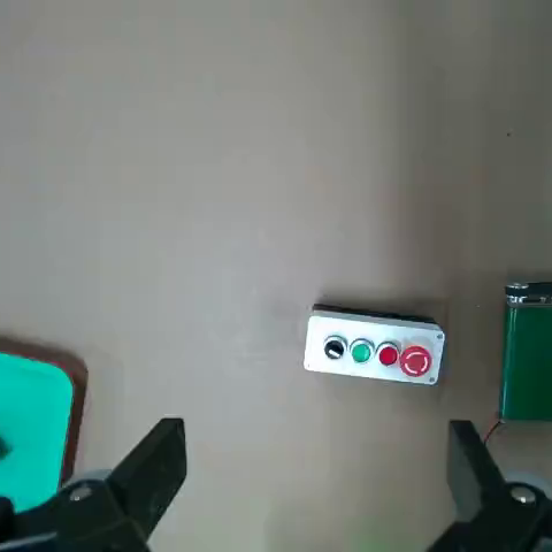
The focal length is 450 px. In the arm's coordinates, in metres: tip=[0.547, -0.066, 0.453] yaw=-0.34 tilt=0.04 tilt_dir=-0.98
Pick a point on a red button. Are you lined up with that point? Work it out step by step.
Red button: at (414, 359)
Spot straight below the gripper: (332, 269)
Error right in the picture ≈ 0.099 m
Error up in the picture ≈ -0.100 m
Picture right, in the arm's axes = (cos(yaw), sin(yaw)) = (cos(-0.34), sin(-0.34)) = (0.943, -0.333)
Picture up, in the arm's axes = (-sin(yaw), cos(yaw)) = (0.333, 0.943)
Move = error right * picture right + error up * picture up = 0.099 * (0.943, -0.333) + (-0.100) * (0.333, 0.943) = (0.060, -0.127) m
Target = tip + move = (0.547, -0.066) + (0.060, -0.127) = (0.607, -0.193) m
Distance to move = sqrt(0.060^2 + (-0.127)^2) = 0.140 m
Lined up (within 0.02 m)? 0.140 >= 0.02, so no
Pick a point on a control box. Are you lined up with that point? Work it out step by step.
Control box: at (378, 345)
Spot straight below the gripper: (332, 269)
Error right in the picture ≈ 0.058 m
Error up in the picture ≈ -0.088 m
Picture right, in the arm's axes = (cos(yaw), sin(yaw)) = (cos(-0.34), sin(-0.34)) = (0.943, -0.333)
Picture up, in the arm's axes = (-sin(yaw), cos(yaw)) = (0.333, 0.943)
Move = error right * picture right + error up * picture up = 0.058 * (0.943, -0.333) + (-0.088) * (0.333, 0.943) = (0.025, -0.102) m
Target = tip + move = (0.547, -0.066) + (0.025, -0.102) = (0.572, -0.168) m
Distance to move = sqrt(0.025^2 + (-0.102)^2) = 0.105 m
Lined up (within 0.02 m)? 0.105 >= 0.02, so no
